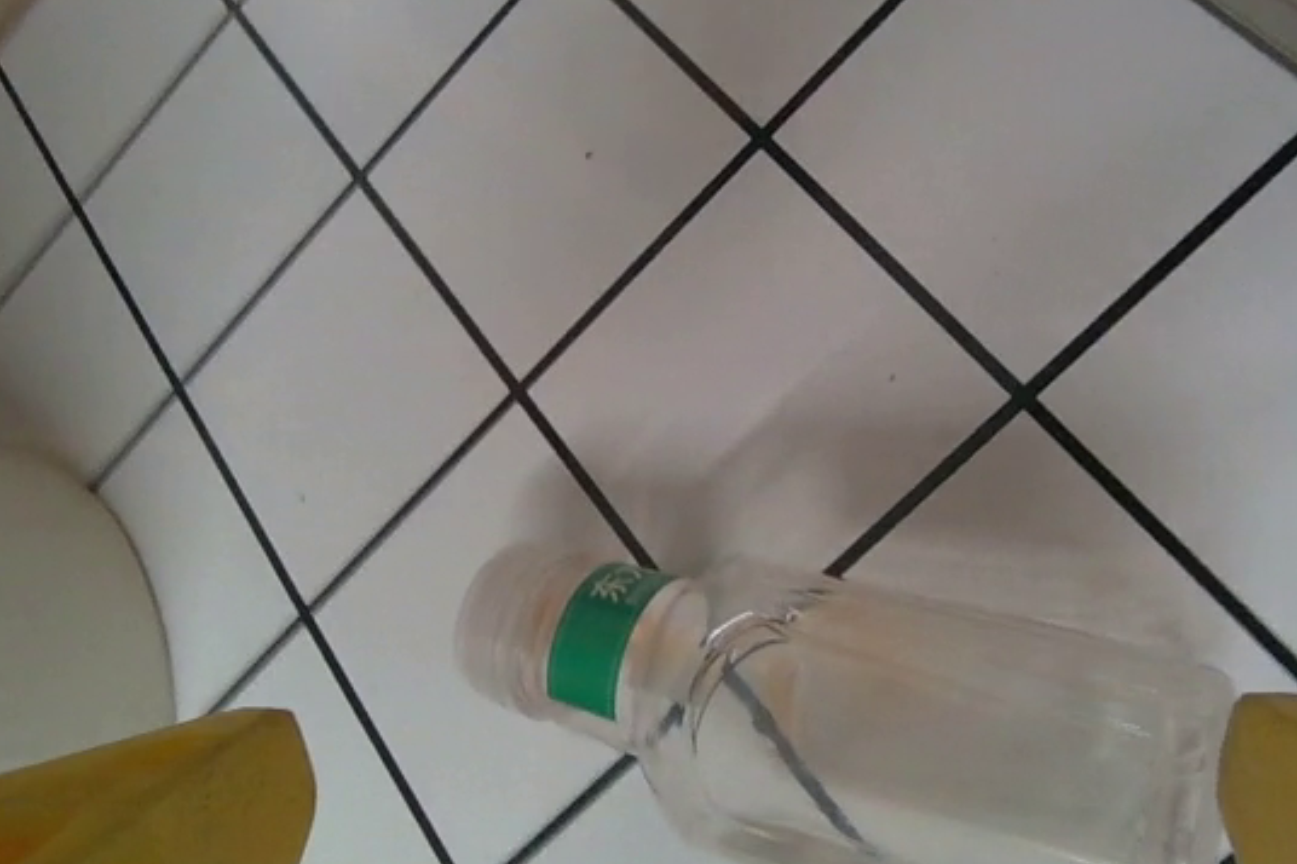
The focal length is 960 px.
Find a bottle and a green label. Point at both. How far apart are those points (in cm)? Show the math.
Bottle: at (986, 780), depth ≈ 15.8 cm
Green label: at (603, 611), depth ≈ 20.9 cm
Gap across the image ≈ 7.3 cm
Depth gap = 20.9 − 15.8 = 5.1 cm
Straight-line distance = √(gap across the image² + depth gap²) = √(7.3² + 5.1²) = 8.9 cm
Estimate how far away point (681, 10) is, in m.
0.277
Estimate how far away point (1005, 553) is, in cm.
22.1
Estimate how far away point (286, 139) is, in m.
0.329
